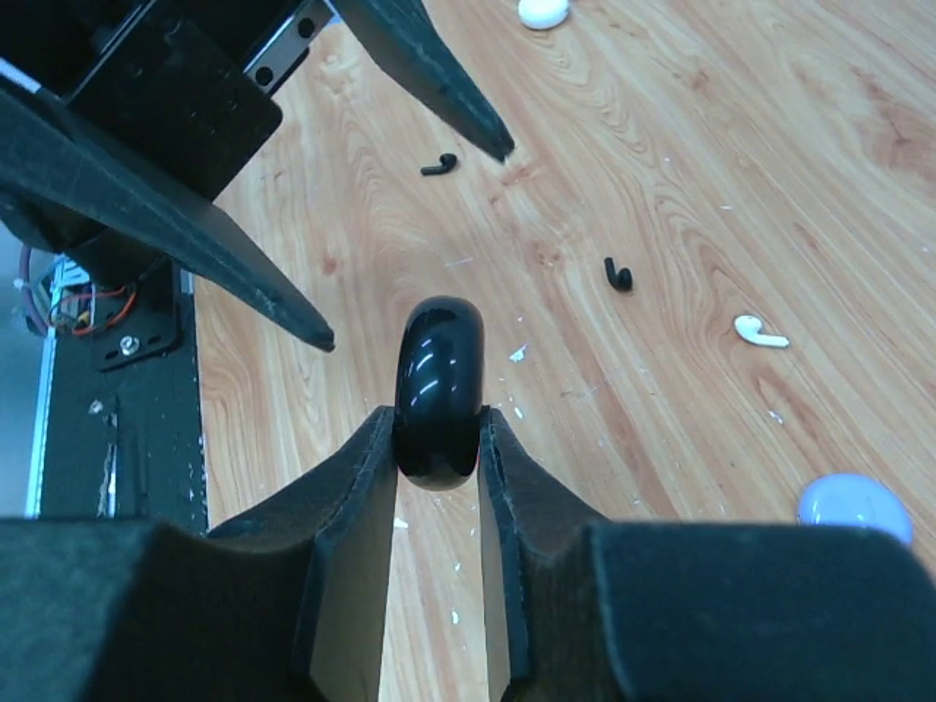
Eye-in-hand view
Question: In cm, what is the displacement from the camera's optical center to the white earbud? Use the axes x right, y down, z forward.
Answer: 18.2, -1.1, 35.7

